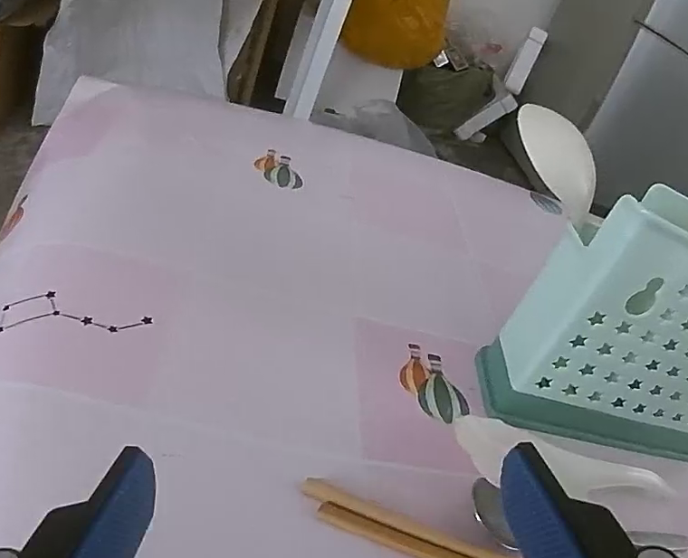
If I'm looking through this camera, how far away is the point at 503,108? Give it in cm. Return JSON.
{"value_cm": 203.1}

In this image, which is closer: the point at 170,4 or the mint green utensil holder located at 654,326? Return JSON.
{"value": "mint green utensil holder located at 654,326"}

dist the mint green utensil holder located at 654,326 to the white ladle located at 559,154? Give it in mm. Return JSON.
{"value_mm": 99}

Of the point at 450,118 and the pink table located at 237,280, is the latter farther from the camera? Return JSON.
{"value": false}

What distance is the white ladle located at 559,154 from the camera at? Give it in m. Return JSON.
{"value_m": 0.257}

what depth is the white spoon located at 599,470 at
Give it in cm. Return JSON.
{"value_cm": 28.5}

